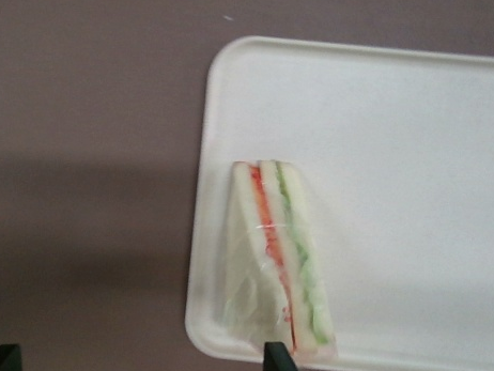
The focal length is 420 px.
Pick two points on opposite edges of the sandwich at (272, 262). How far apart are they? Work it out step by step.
Actual size ≈ 8.2 cm
Edges: (222, 273), (316, 254)
Size in the image = sqrt((316 - 222)^2 + (273 - 254)^2) = 96 px
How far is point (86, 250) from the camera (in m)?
0.366
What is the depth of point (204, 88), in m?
0.329
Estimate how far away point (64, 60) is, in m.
0.333
